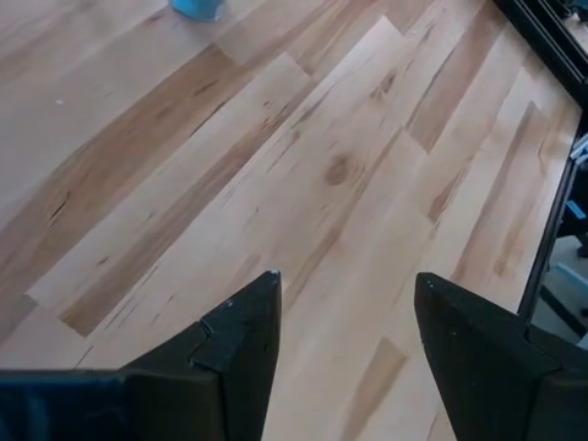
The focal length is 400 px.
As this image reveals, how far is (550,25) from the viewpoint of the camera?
0.588 metres

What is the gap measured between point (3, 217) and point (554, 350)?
284 millimetres

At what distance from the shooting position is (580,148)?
55.2 cm

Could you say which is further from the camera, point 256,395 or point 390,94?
point 390,94

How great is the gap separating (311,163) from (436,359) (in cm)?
27.5

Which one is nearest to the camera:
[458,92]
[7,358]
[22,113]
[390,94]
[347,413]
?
[7,358]

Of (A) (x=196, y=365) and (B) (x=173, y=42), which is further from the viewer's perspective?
(B) (x=173, y=42)

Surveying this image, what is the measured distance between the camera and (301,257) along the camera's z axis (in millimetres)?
325

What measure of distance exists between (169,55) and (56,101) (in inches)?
3.57

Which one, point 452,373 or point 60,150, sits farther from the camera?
point 60,150

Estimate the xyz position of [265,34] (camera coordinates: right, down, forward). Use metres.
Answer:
(-0.026, -0.170, 0.365)

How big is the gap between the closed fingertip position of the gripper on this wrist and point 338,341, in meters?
0.228

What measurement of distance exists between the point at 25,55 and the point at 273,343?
28.6cm

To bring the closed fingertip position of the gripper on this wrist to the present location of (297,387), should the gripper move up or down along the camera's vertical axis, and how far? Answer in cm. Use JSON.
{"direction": "down", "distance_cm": 10.6}

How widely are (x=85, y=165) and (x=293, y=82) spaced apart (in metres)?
0.191

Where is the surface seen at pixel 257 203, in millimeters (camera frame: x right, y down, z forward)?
(-28, -13, 320)

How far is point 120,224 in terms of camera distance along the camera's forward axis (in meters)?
0.272

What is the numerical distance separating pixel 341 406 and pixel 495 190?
0.308 meters

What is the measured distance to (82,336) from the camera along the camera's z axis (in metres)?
0.247

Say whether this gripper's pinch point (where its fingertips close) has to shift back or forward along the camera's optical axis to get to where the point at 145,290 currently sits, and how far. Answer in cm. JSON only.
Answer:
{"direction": "forward", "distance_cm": 16.0}

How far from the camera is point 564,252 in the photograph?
209.5 centimetres

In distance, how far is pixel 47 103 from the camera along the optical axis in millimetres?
270

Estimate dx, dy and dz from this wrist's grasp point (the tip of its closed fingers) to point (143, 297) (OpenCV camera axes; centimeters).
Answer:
(-11.4, 3.1, 15.8)

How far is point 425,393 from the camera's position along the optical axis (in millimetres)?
345

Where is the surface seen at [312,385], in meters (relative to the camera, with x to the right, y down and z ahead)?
(0.015, 0.127, 0.303)

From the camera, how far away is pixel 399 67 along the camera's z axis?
436 millimetres

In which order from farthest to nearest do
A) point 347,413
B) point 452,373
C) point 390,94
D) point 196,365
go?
point 390,94 > point 347,413 > point 452,373 > point 196,365
